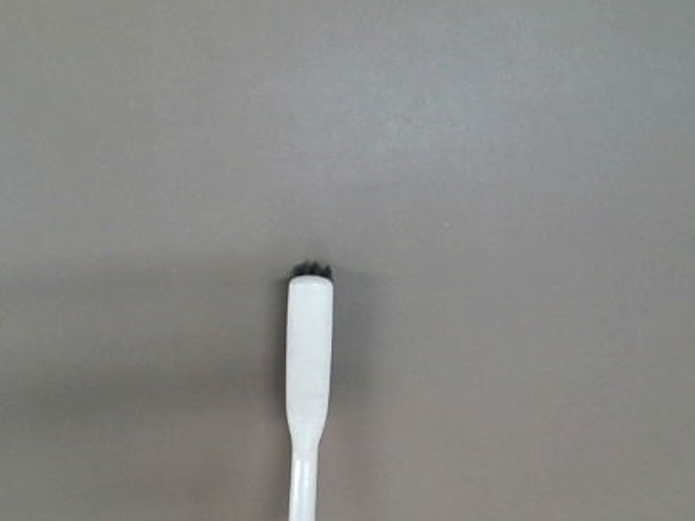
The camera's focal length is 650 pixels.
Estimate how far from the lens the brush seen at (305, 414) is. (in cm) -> 57.1 centimeters
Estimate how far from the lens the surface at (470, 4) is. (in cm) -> 57.7 centimeters
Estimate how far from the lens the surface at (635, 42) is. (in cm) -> 58.6 centimeters
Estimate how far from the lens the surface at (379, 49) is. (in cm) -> 57.9 centimeters
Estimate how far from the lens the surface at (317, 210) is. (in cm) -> 59.4 centimeters
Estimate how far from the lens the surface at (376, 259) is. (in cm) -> 60.3 centimeters
